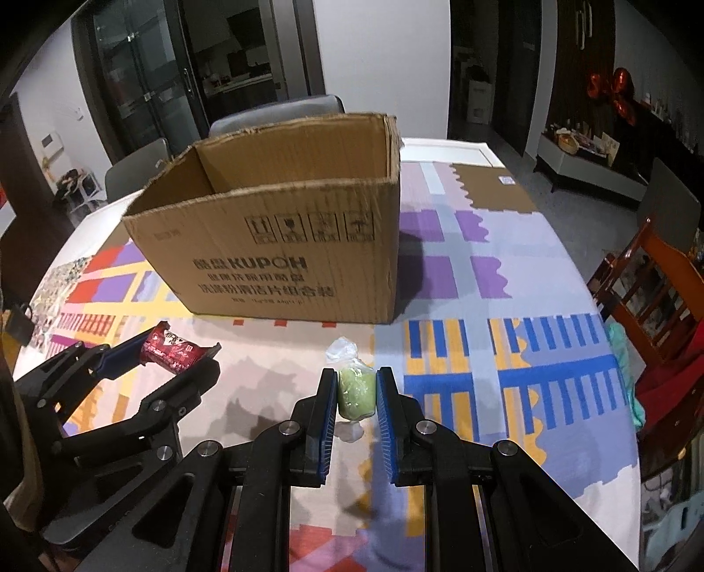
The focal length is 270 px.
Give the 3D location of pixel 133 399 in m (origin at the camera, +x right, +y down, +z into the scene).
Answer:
(-0.259, 0.112, 0.222)

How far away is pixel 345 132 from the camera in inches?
9.21

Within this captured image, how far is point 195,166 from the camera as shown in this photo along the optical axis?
9.98 inches

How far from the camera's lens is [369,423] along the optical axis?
0.20 metres

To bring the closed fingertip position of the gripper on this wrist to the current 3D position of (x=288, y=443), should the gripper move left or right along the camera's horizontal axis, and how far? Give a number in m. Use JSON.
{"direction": "left", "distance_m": 0.020}

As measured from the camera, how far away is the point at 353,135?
0.24 metres

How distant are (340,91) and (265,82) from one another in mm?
2234

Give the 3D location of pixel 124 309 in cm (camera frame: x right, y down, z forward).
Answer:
(-35.6, 1.1, 30.5)

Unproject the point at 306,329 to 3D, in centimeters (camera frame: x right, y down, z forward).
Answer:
(-4.8, 2.6, 26.2)

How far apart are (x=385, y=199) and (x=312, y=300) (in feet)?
0.38

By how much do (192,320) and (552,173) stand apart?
99.97 inches

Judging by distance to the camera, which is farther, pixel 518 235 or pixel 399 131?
pixel 399 131

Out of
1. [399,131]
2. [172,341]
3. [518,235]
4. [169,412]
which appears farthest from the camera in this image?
[399,131]

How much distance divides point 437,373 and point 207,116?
174.6 cm

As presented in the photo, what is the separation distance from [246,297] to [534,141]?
9.005 feet

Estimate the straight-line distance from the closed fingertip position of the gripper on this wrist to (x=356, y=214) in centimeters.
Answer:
9.0

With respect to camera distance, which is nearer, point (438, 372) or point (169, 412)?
point (169, 412)

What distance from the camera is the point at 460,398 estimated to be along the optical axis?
8.20 inches

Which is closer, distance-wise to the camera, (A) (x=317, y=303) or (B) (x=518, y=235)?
(A) (x=317, y=303)

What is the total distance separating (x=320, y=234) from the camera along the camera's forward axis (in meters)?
0.17

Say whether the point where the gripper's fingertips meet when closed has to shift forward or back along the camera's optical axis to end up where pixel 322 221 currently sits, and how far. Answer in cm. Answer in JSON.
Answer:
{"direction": "forward", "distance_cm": 2.8}

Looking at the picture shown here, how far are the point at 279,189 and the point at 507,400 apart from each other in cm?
23.9

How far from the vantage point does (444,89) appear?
3.112 feet

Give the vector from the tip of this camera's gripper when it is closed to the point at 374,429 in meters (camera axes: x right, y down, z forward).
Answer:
(0.013, 0.065, 0.072)

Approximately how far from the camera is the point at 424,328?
0.25 metres

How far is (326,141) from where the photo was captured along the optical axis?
24.4 centimetres

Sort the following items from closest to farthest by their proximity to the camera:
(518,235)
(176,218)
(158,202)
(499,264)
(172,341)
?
(172,341) → (176,218) → (158,202) → (499,264) → (518,235)
